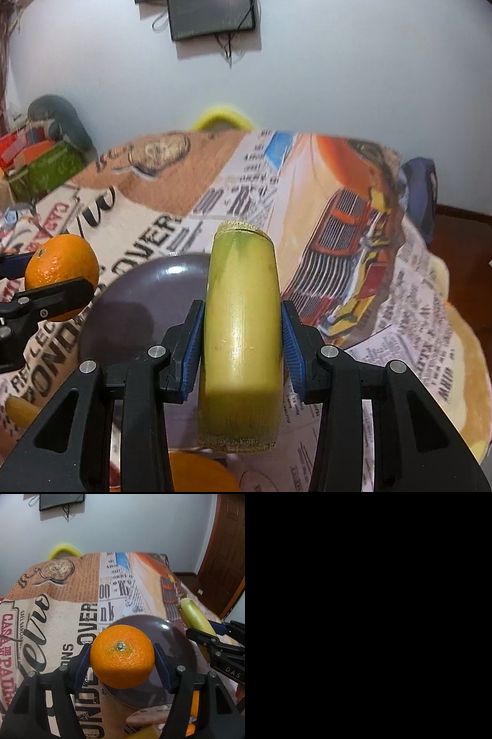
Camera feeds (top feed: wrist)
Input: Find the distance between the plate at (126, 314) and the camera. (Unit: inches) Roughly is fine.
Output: 8 inches
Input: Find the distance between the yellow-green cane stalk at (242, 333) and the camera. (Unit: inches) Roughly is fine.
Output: 4 inches
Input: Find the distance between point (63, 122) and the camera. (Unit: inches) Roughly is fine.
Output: 37 inches
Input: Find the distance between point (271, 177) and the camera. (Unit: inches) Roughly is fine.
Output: 14 inches
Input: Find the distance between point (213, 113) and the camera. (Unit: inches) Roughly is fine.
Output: 41 inches
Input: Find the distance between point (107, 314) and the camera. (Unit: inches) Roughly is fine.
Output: 8 inches
